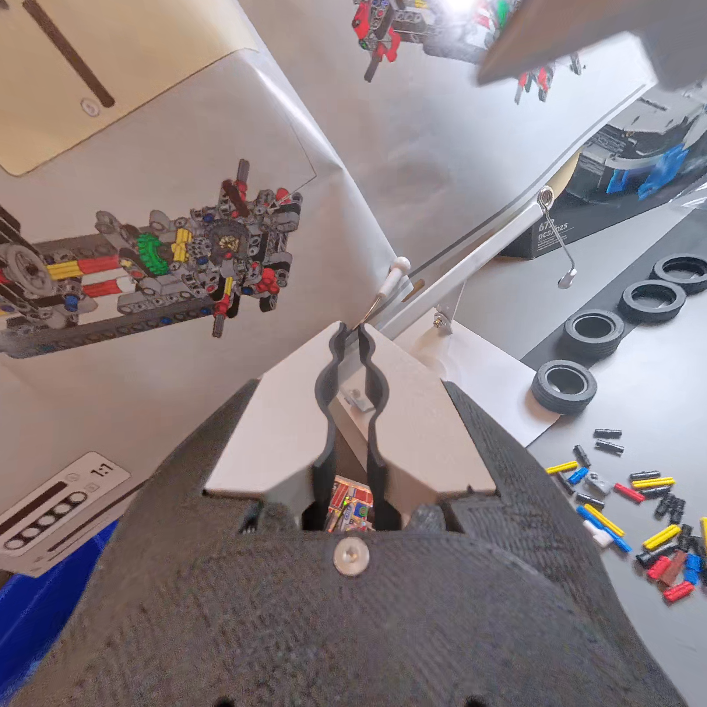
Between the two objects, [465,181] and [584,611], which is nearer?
[584,611]

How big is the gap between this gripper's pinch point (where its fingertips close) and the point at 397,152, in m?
0.09

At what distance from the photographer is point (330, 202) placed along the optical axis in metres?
0.14

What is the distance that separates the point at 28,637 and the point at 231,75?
0.45 m

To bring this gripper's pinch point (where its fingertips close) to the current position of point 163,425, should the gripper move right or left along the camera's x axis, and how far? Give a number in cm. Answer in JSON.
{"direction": "left", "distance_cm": 9.3}

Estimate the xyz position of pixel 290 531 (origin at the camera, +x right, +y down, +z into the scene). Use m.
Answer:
(-0.012, 0.033, 0.055)

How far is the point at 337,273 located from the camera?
15.0 centimetres

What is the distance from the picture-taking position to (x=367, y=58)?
0.458 ft

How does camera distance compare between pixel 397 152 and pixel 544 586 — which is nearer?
pixel 544 586

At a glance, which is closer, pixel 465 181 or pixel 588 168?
pixel 465 181

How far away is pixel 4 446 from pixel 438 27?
0.28 m

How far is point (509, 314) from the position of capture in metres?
0.34

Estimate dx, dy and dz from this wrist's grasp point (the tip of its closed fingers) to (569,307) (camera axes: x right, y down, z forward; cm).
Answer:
(22.9, -3.4, 16.2)

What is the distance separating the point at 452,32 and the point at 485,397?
0.26 meters

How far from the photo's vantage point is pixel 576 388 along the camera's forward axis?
25.7 cm

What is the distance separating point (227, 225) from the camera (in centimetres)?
12.8

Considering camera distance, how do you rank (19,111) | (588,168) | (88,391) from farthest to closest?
(588,168), (88,391), (19,111)

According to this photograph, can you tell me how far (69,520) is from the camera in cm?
14.8

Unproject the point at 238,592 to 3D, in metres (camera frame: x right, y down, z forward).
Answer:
(-0.018, 0.037, 0.046)

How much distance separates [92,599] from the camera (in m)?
0.05

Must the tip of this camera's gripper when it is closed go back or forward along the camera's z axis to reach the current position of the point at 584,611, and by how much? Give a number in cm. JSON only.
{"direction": "back", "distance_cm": 10.5}

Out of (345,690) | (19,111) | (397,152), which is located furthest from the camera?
(397,152)

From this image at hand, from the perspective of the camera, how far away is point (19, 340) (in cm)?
11.6

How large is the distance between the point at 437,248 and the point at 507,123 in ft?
0.27

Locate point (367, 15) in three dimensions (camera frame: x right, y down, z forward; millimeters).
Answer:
(7, -155, 136)

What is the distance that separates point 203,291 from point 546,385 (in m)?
0.26

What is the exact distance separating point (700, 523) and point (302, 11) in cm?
35.8
